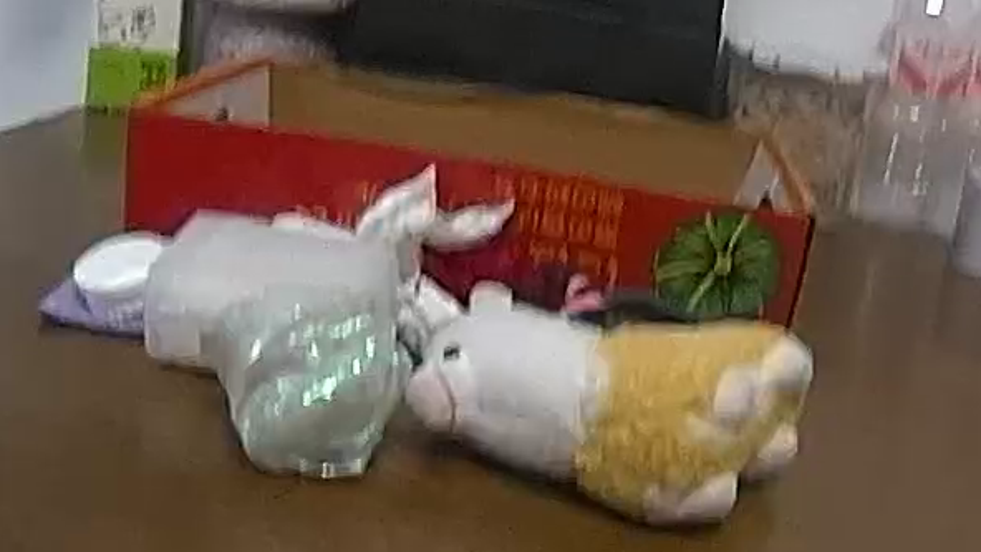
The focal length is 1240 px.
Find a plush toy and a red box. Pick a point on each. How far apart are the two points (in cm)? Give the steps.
Plush toy: pixel (652, 418), depth ≈ 36.7 cm
Red box: pixel (688, 208), depth ≈ 53.5 cm
Gap in the image plane ≈ 9.2 cm
Depth gap = 53.5 - 36.7 = 16.8 cm
Straight-line distance = √(gap in the image plane² + depth gap²) = √(9.2² + 16.8²) = 19.2 cm
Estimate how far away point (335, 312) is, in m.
0.394
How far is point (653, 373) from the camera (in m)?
0.373
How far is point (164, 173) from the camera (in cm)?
56.8
